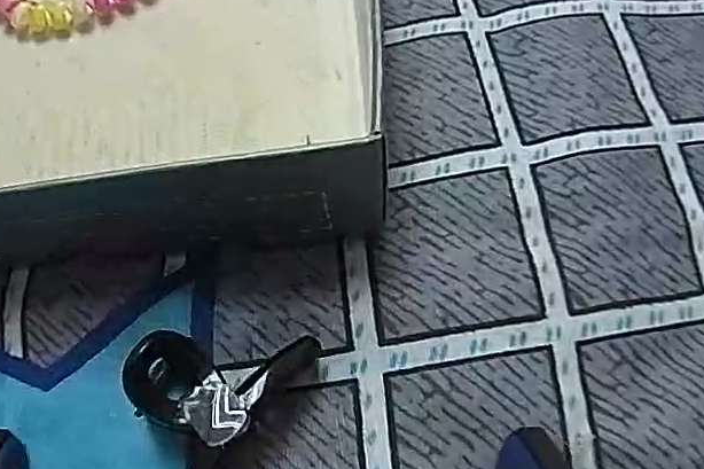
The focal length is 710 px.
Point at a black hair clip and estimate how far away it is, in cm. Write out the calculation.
Location: (173, 384)
Opposite edges: (131, 350), (245, 433)
Apparent span = √((245 − 131)² + (433 − 350)²) = 141 px
Actual span ≈ 2.7 cm
Distance from the camera = focal length × actual span / apparent span = 710 × 2.7 / 141 = 13.6 cm
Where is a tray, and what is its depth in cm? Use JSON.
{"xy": [231, 110], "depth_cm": 17.0}
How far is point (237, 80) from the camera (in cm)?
17.4
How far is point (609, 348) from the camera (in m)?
0.13
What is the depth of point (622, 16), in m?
0.16
